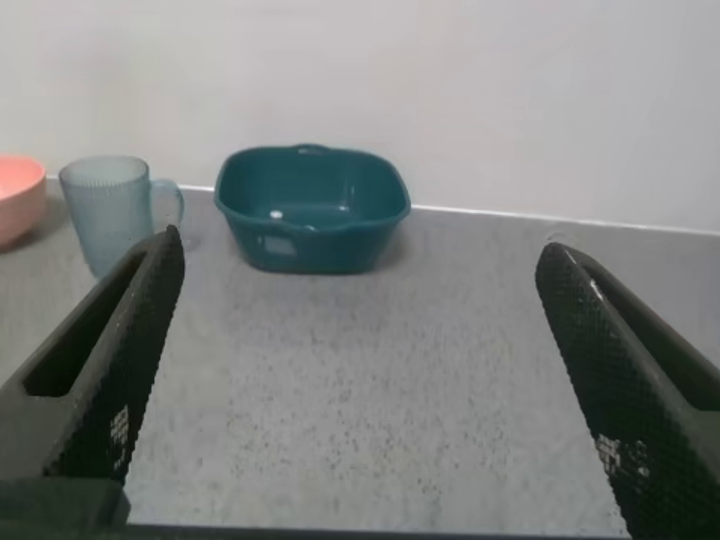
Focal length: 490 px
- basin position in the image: x=359, y=225
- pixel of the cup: x=113, y=210
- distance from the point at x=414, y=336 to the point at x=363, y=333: 4.9 cm.
